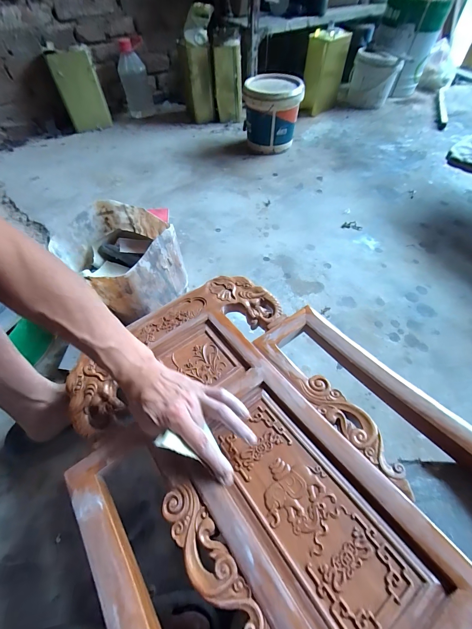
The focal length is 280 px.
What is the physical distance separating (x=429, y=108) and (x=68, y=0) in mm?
1529

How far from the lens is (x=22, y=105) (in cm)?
114.5

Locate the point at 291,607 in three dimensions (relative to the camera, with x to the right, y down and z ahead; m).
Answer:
(0.049, 0.262, 0.250)

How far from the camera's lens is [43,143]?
1.171 m

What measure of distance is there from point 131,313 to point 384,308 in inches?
22.05

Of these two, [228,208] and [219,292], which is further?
[228,208]

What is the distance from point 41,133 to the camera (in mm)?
1218

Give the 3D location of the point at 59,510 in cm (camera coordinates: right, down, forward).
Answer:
(-28.3, 31.4, 45.0)

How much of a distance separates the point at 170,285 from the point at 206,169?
0.633 meters

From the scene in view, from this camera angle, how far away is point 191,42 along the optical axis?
106.5cm

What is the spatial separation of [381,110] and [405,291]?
3.277 ft

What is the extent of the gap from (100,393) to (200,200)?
2.298 ft

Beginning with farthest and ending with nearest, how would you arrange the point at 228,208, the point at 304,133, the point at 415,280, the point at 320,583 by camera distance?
the point at 304,133 > the point at 228,208 > the point at 415,280 > the point at 320,583

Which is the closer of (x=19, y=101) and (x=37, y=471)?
(x=37, y=471)

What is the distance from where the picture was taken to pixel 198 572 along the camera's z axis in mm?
276

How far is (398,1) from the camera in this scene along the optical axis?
1.079 m

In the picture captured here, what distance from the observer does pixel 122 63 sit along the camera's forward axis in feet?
3.847

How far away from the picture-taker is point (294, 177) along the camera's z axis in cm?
95.4

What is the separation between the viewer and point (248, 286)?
52.0 centimetres

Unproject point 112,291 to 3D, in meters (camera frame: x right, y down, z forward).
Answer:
(-0.220, -0.040, 0.500)

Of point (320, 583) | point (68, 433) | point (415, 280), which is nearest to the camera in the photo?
point (320, 583)

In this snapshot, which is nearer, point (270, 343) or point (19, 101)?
point (270, 343)

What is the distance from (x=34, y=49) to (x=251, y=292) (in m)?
1.381
